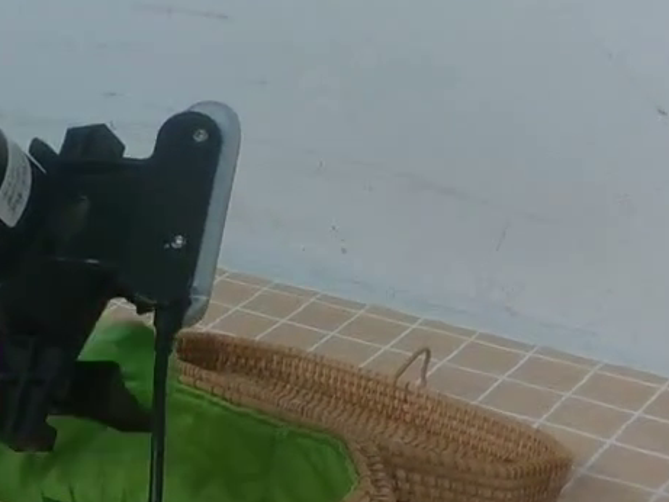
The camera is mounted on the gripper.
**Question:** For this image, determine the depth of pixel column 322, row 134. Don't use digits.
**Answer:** one hundred seven centimetres

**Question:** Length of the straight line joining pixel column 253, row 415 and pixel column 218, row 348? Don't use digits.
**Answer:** fourteen centimetres

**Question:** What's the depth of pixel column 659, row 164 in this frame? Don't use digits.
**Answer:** ninety-one centimetres

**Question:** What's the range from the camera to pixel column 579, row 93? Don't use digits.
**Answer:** ninety-three centimetres

